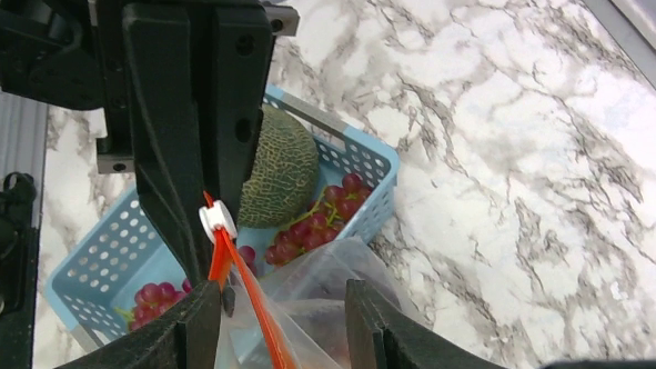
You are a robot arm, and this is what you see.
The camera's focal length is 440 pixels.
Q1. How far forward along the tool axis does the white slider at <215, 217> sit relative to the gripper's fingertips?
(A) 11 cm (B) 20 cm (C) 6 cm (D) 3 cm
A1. (D)

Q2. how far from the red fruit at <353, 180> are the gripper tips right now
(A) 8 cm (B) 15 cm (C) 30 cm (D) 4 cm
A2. (C)

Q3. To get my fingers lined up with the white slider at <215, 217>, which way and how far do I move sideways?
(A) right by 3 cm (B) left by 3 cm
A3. (B)

